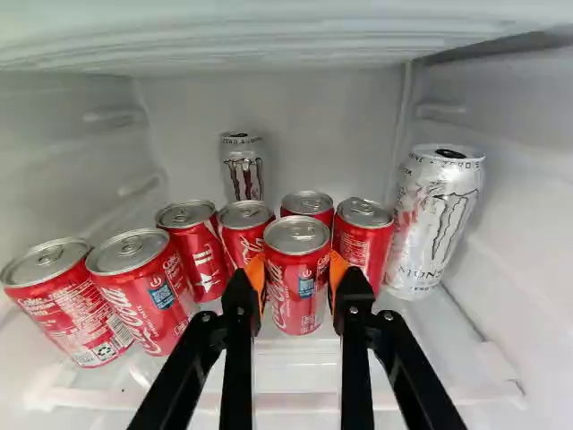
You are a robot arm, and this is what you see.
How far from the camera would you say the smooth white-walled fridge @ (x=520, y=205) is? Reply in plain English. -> The camera sees the smooth white-walled fridge @ (x=520, y=205) at a depth of 15.9 cm.
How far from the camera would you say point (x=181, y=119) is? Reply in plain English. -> The camera sees point (x=181, y=119) at a depth of 31.5 cm.
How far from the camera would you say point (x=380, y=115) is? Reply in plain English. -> The camera sees point (x=380, y=115) at a depth of 31.7 cm.
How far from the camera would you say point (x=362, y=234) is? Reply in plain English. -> The camera sees point (x=362, y=234) at a depth of 19.0 cm.
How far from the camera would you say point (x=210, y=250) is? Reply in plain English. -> The camera sees point (x=210, y=250) at a depth of 20.6 cm.
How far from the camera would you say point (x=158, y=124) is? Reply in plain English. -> The camera sees point (x=158, y=124) at a depth of 31.7 cm.
